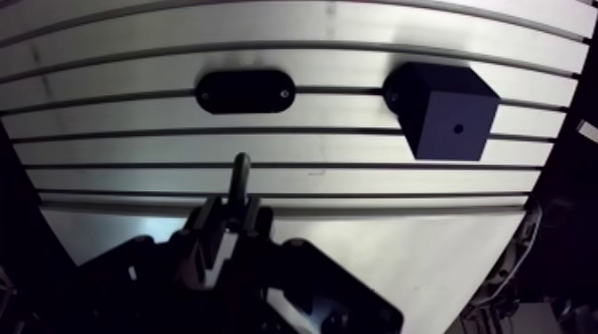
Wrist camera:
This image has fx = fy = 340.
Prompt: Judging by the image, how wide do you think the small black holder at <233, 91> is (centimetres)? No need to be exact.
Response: 4

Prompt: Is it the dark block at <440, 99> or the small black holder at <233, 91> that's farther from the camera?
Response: small black holder

